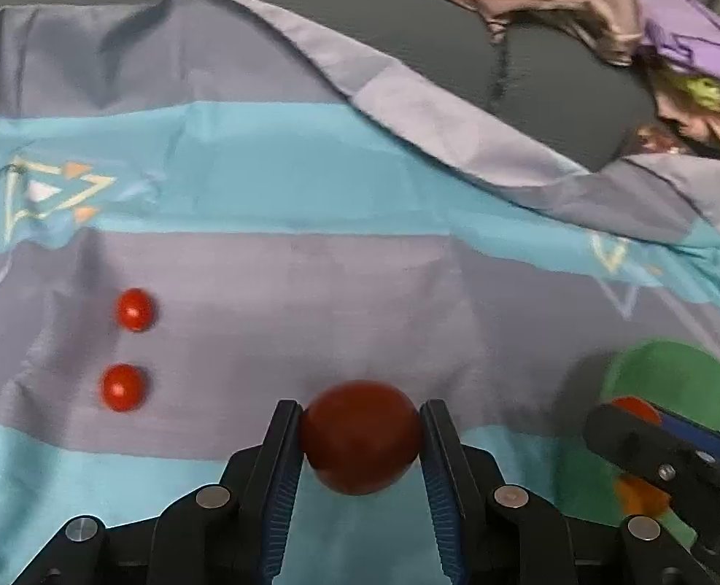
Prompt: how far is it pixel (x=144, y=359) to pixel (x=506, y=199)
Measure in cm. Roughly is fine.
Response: Approx. 38 cm.

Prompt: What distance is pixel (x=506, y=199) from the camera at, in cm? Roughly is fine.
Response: Approx. 46 cm.

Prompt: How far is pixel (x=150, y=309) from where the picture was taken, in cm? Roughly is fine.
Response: Approx. 28 cm.

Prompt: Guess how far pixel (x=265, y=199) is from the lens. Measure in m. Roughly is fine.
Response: Approx. 0.39 m.

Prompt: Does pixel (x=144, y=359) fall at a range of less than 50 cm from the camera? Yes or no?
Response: Yes.

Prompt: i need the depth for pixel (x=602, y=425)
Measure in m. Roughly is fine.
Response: Approx. 0.13 m.

